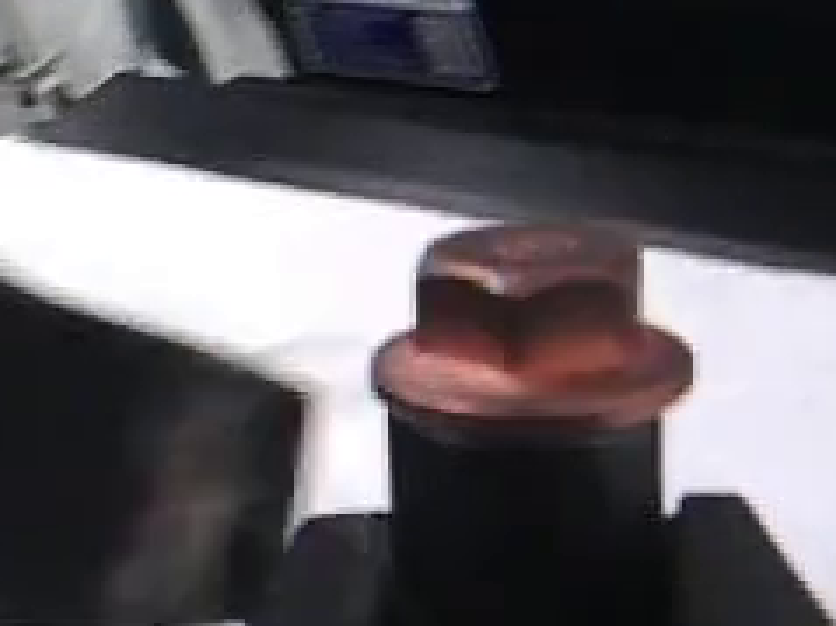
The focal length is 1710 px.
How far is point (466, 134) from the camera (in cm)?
72.0
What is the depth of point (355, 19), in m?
0.796
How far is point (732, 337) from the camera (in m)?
0.547
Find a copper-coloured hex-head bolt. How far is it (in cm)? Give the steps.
Position in the image: (529, 340)
Edges: (416, 322), (671, 336)
Span in pixels = √((671 - 416)² + (336 - 322)²) = 255 px
True span ≈ 1.7 cm
Distance = focal length · true span / span in pixels = 1710 · 1.7 / 255 = 11.4 cm
